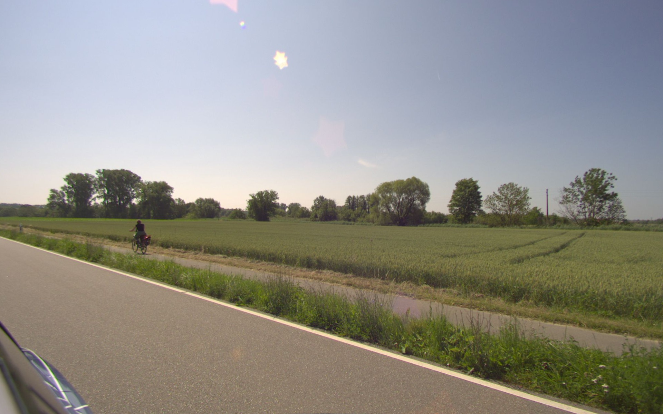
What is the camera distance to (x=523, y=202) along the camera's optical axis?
262 feet

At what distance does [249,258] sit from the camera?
14.6m

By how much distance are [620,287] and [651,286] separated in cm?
52

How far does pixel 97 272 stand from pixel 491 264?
11.7 m

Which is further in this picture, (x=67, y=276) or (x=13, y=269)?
(x=13, y=269)

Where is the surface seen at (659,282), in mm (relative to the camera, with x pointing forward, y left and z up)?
(7410, -7157, -1609)

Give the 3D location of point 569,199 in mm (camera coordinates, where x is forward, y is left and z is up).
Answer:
(78283, -55157, 1353)

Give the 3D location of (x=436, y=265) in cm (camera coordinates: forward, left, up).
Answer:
(1149, -369, -192)

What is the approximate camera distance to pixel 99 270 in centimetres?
1002

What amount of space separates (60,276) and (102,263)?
2689 millimetres

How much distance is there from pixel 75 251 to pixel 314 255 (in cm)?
973

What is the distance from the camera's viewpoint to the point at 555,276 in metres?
8.38

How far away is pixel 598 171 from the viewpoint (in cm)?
7404

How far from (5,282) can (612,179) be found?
9449 cm

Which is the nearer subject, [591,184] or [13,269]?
[13,269]

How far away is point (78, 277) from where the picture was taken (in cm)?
873

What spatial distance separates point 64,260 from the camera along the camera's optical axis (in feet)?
40.9

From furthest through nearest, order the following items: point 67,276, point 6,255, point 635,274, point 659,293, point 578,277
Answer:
point 6,255, point 635,274, point 67,276, point 578,277, point 659,293

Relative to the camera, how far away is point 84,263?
11661 millimetres

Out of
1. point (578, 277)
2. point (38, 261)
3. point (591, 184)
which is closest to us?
point (578, 277)

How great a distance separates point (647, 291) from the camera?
6773 mm

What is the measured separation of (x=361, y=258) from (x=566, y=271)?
19.3 ft

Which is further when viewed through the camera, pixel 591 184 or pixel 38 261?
pixel 591 184
